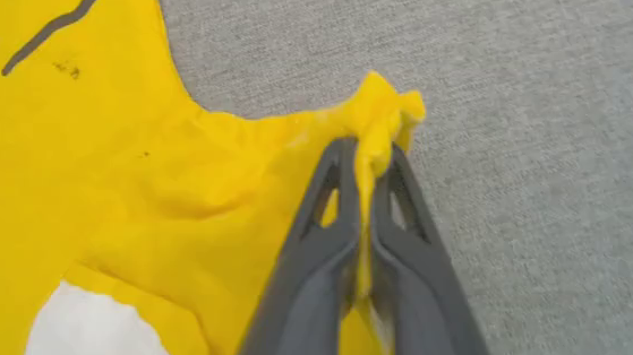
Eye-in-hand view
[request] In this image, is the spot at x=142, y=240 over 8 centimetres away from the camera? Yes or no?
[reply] yes
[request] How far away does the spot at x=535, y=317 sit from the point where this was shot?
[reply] 15.7 centimetres
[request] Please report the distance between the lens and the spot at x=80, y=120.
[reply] 19.4 centimetres
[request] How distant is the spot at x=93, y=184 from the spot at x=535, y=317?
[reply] 14.1 centimetres
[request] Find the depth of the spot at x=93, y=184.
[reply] 18.7 centimetres
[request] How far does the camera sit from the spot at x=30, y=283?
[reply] 18.5 centimetres
